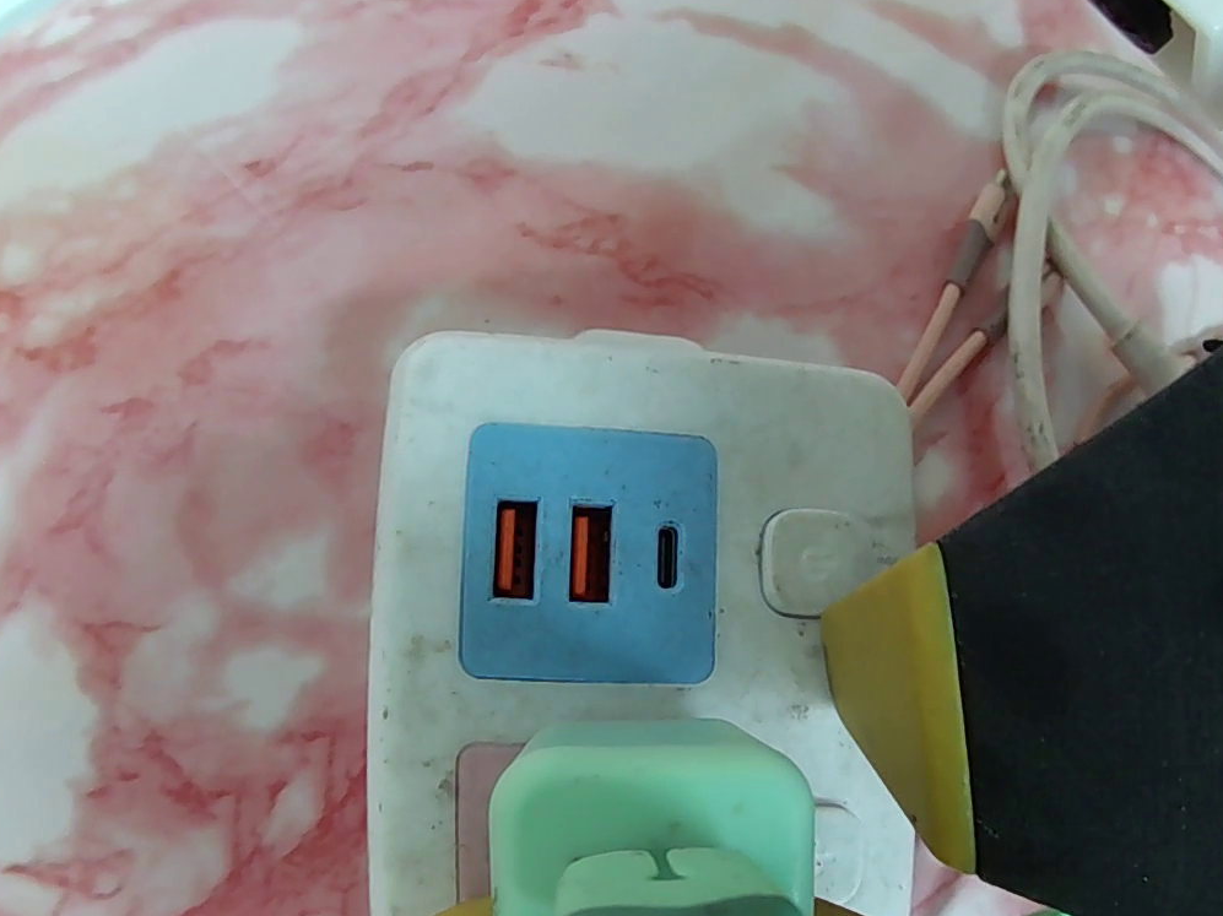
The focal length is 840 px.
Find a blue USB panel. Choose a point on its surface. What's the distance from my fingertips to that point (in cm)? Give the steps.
Where the fingertips would meet: pixel (603, 909), depth ≈ 9.2 cm
Blue USB panel: pixel (588, 552), depth ≈ 10.9 cm
Ahead = object depth - fingertip depth = 10.9 - 9.2 = 1.7 cm
Right of the fingertips ≈ -0.3 cm
Down from the fingertips ≈ -4.3 cm
Total distance = sqrt(ahead^2 + right^2 + down^2) = sqrt(1.7^2 + (-0.3)^2 + (-4.3)^2) = 4.6 cm
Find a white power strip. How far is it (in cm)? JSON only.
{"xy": [622, 397], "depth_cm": 11.3}
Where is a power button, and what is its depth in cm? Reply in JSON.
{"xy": [806, 564], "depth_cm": 11.3}
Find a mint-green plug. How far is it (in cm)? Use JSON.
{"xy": [647, 829], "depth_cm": 6.2}
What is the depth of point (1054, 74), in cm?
18.5
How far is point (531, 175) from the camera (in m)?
0.149
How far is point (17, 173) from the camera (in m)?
0.127
